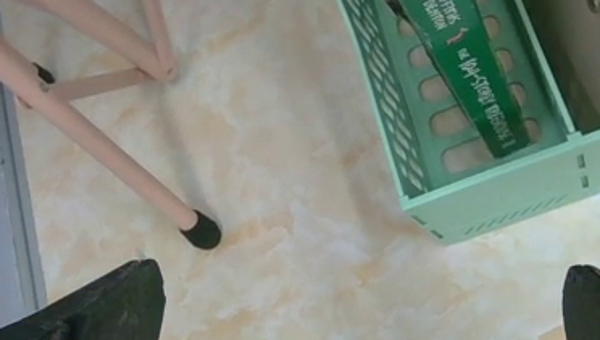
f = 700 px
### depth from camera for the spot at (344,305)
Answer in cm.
40.8 cm

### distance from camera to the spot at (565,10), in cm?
30.7 cm

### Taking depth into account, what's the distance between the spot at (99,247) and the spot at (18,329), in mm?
403 mm

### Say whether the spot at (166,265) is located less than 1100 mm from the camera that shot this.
yep

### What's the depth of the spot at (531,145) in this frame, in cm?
38.2 cm

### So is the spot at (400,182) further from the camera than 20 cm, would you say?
yep

